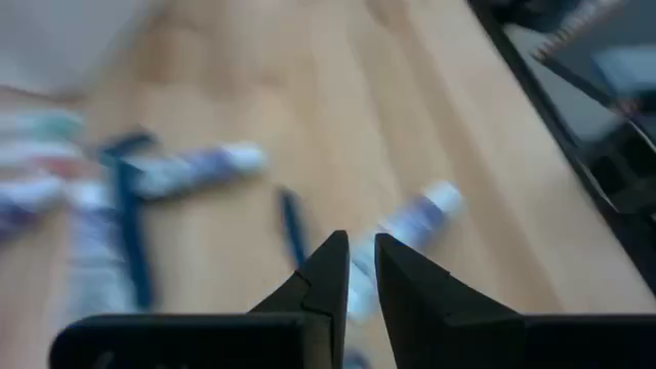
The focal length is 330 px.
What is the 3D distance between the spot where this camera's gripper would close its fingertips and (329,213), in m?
0.156

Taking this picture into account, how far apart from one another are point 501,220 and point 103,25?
358mm

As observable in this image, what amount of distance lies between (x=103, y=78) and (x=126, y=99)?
3.0cm

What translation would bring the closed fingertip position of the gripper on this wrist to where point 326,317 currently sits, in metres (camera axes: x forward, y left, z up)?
(-0.053, 0.011, -0.003)

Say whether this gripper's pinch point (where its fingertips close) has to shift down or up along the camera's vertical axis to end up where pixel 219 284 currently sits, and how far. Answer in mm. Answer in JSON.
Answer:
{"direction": "down", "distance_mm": 47}

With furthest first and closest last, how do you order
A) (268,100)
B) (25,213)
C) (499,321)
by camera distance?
(268,100)
(25,213)
(499,321)

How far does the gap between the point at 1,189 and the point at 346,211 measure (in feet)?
0.758

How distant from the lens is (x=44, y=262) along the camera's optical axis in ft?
0.633

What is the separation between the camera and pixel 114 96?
0.902 feet

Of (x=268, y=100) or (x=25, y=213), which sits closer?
(x=25, y=213)

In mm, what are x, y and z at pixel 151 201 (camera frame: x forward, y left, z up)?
(251, 137, -11)

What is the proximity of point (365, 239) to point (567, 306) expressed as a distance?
155 mm

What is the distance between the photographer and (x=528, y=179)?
0.301 m

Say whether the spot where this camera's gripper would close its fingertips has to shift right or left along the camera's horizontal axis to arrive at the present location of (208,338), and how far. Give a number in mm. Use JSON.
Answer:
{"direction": "left", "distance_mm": 23}

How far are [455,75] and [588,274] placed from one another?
23.5cm

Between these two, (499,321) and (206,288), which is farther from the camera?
(206,288)

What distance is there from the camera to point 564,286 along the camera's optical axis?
249 millimetres

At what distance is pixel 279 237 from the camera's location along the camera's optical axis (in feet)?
0.813

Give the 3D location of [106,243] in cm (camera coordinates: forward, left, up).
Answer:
(19.7, 13.5, -3.3)

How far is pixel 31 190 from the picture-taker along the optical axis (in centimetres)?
21.2

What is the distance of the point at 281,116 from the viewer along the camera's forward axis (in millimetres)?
295

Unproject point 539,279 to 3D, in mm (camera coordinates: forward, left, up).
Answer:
(251, -159, -70)

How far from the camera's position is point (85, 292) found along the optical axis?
182 millimetres

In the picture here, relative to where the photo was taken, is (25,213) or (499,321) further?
(25,213)

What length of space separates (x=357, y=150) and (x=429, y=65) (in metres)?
0.160

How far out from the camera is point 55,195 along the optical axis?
0.214 meters

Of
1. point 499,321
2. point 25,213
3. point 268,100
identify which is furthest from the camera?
point 268,100
